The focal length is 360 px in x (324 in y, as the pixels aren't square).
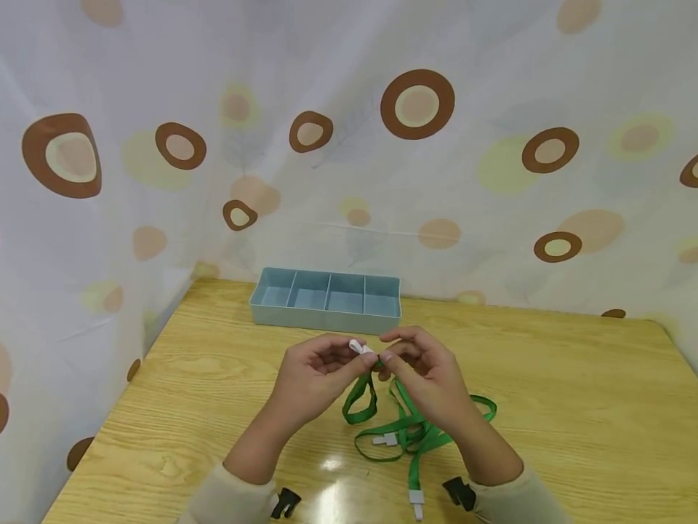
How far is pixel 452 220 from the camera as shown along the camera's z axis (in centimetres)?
63.7

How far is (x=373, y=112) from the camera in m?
0.53

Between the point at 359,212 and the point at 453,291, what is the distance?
277 mm

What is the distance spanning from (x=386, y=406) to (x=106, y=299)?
45.3 cm

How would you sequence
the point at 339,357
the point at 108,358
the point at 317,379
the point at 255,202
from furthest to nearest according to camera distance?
1. the point at 255,202
2. the point at 108,358
3. the point at 339,357
4. the point at 317,379

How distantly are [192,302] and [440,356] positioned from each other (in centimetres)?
56.5

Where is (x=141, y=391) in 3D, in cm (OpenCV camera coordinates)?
(-35.2, 24.4, 59.6)

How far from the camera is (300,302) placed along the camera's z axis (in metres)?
0.77

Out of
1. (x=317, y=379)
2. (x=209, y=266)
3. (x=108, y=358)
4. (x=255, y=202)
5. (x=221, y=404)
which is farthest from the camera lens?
(x=209, y=266)

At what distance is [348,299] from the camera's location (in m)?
0.77

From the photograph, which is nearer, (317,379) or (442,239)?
(317,379)

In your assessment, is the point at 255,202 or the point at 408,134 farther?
the point at 255,202

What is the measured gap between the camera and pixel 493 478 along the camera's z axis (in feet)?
1.25

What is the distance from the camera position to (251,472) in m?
0.36

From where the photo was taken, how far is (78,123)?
38.6 centimetres

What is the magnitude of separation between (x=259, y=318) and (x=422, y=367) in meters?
0.36

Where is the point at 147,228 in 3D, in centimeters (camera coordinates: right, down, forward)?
(-33.5, -6.2, 58.5)

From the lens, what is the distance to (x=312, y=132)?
53.4cm

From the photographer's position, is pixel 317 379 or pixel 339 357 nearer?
pixel 317 379

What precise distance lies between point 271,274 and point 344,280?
158mm

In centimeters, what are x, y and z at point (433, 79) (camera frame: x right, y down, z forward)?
(11.2, -26.8, 48.5)

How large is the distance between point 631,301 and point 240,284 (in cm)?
80.6

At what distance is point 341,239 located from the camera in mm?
694
